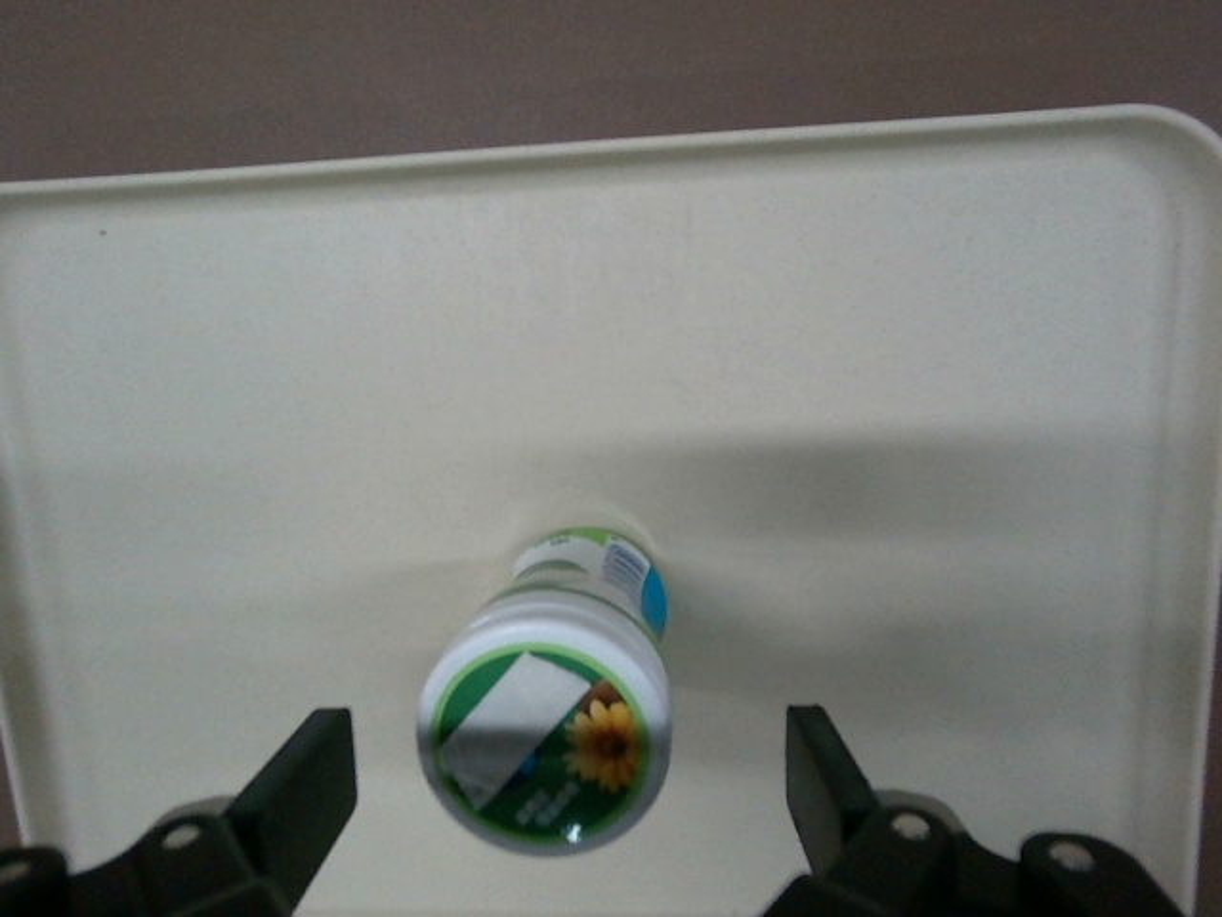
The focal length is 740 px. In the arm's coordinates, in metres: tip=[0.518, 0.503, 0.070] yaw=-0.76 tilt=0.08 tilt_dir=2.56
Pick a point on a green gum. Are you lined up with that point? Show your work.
Green gum: at (550, 719)
Where the gripper would land: (573, 712)
Offset right in the picture ≈ -0.004 m
Offset up in the picture ≈ 0.001 m
Picture right, in the arm's axes = (cos(yaw), sin(yaw)) = (cos(-0.76), sin(-0.76)) = (0.725, -0.689)
Picture up, in the arm's axes = (-sin(yaw), cos(yaw)) = (0.689, 0.725)
Move = offset right × picture right + offset up × picture up = -0.004 × (0.725, -0.689) + 0.001 × (0.689, 0.725) = (-0.002, 0.003) m
Goal = tip + move = (0.518, 0.503) + (-0.002, 0.003) = (0.516, 0.506) m
Distance to move = √((-0.002)² + 0.003²) = 0.004 m
Lined up (within 0.02 m)? 0.004 < 0.02, so yes
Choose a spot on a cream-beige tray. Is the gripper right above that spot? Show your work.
Cream-beige tray: at (919, 287)
Where the gripper would land: (573, 712)
Offset right in the picture ≈ 0.094 m
Offset up in the picture ≈ 0.092 m
Picture right, in the arm's axes = (cos(yaw), sin(yaw)) = (cos(-0.76), sin(-0.76)) = (0.725, -0.689)
Picture up, in the arm's axes = (-sin(yaw), cos(yaw)) = (0.689, 0.725)
Move = offset right × picture right + offset up × picture up = 0.094 × (0.725, -0.689) + 0.092 × (0.689, 0.725) = (0.132, 0.002) m
Goal = tip + move = (0.518, 0.503) + (0.132, 0.002) = (0.650, 0.505) m
Distance to move = √(0.132² + 0.002²) = 0.132 m
Lined up (within 0.02 m)? 0.132 ≥ 0.02, so no
